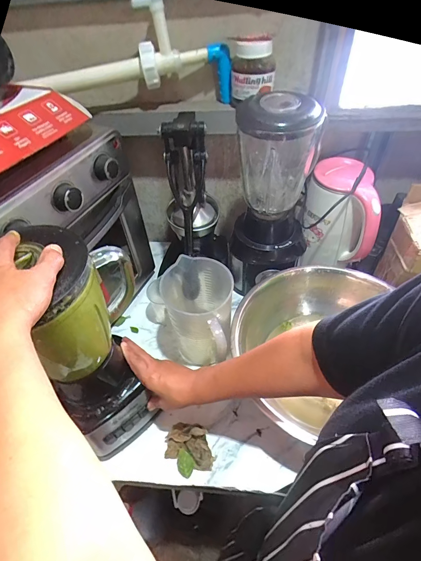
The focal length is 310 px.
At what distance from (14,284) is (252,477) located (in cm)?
48.4

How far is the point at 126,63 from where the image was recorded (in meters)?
0.583

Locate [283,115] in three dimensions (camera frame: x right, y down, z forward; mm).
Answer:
(113, -255, 486)

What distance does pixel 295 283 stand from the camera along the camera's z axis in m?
0.666

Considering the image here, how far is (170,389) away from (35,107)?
458 mm

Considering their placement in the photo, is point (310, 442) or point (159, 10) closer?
point (310, 442)

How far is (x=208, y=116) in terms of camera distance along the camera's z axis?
671 millimetres

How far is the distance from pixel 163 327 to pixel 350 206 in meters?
0.472

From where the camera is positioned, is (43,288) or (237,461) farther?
(237,461)

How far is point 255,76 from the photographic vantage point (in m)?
0.558

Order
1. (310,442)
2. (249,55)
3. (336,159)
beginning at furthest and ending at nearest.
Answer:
(336,159)
(249,55)
(310,442)

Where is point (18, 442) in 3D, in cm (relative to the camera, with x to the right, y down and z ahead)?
(-10.4, 8.7, 17.0)

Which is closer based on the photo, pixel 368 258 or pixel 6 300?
pixel 6 300

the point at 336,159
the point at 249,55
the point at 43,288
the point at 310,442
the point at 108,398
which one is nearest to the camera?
the point at 43,288

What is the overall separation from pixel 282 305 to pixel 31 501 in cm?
59.6

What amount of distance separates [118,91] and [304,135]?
39.5 centimetres

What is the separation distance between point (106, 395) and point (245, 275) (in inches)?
16.21

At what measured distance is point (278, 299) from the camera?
0.685 m

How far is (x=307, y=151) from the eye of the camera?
1.766 ft

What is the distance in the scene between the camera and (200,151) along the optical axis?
59.3cm

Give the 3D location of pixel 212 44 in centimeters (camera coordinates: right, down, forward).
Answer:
(0.4, -42.5, 56.7)

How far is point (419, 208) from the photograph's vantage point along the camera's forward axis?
625 mm

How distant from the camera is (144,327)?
2.411ft
